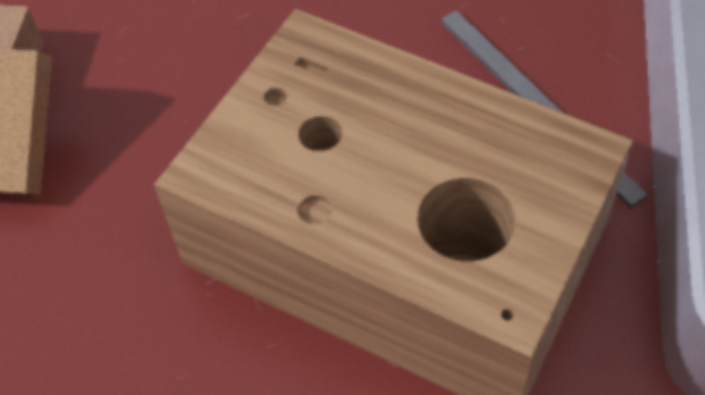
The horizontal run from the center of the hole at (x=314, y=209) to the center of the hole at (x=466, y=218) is 6.6 centimeters.
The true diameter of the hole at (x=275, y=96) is 1.1 centimeters.
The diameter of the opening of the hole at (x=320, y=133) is 2.0 centimeters.
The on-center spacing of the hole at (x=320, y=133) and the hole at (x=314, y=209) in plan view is 4.1 centimeters.
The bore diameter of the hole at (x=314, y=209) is 1.5 centimeters.
